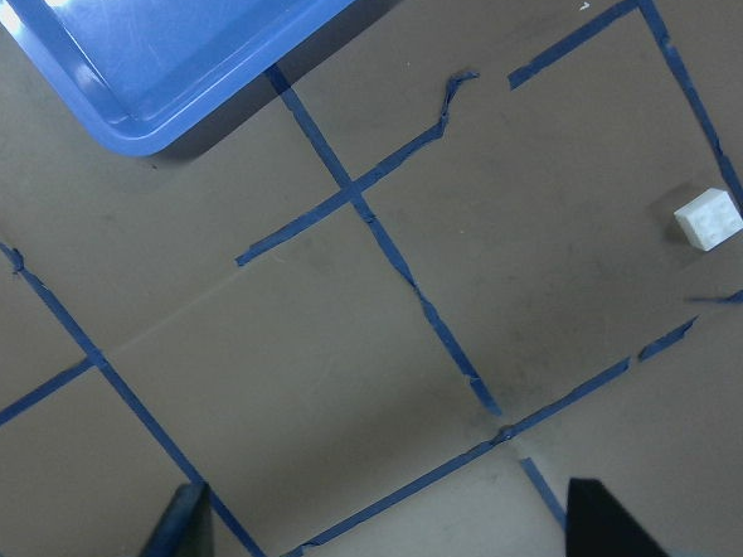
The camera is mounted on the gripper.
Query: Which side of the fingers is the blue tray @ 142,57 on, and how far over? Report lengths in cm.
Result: Left 15.2 cm.
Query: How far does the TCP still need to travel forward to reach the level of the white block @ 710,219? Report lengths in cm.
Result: Approximately 26.7 cm.
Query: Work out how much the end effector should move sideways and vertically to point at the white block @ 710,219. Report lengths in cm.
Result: Right 25.0 cm and up 7.4 cm.
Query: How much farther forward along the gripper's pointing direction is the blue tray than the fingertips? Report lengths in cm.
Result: Approximately 27.0 cm.
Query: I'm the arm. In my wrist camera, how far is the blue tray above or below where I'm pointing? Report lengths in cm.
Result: Up 18.7 cm.
